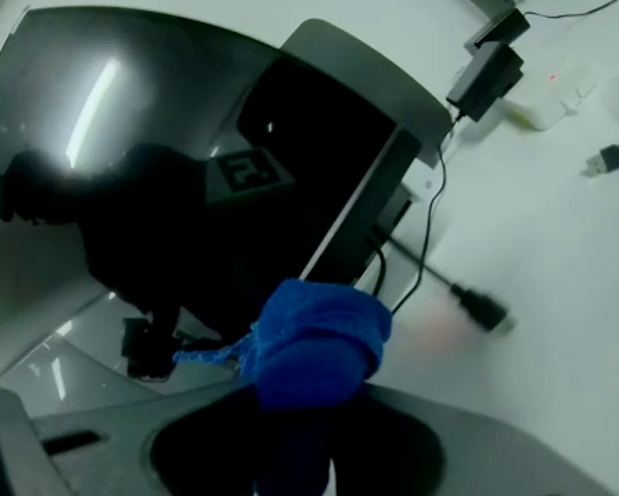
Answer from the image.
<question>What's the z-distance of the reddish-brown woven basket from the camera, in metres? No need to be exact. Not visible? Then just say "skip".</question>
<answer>skip</answer>
<question>How much farther away does the spot at pixel (499, 258) sit than the spot at pixel (324, 367), in metres? No need to be exact.</question>
<answer>0.05 m</answer>
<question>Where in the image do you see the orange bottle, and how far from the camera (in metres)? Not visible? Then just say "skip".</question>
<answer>skip</answer>
<question>Point to a blue cloth. Not visible? Then just say "skip".</question>
<answer>(312, 345)</answer>
<question>Find the depth of the spot at pixel (450, 326). [metres] No need to be exact.</question>
<answer>0.13 m</answer>
